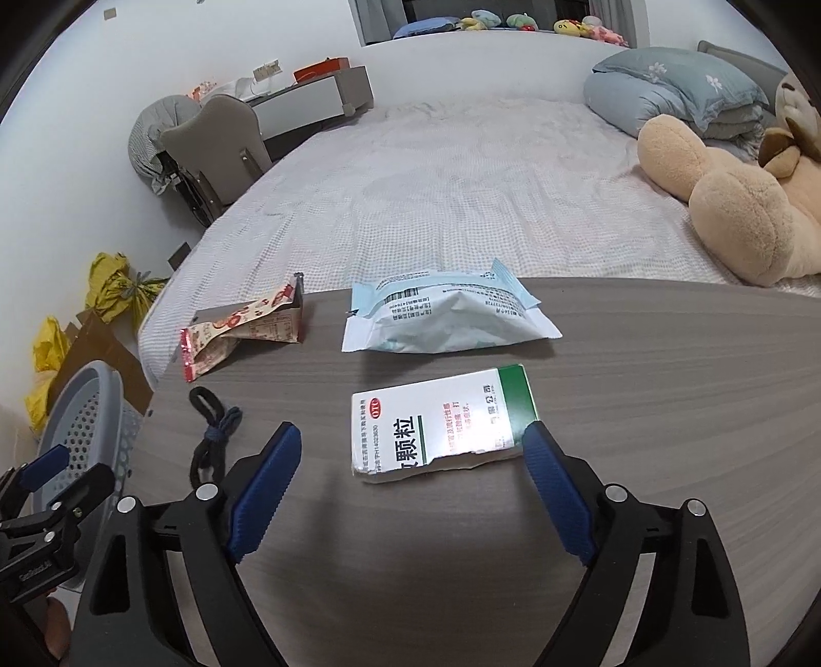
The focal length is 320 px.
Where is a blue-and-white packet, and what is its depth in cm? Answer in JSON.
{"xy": [423, 311], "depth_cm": 15.4}
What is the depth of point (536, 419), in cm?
11.9
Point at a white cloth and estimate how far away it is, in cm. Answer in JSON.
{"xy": [540, 186], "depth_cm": 48.0}
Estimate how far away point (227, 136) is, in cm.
80.8
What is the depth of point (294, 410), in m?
0.178
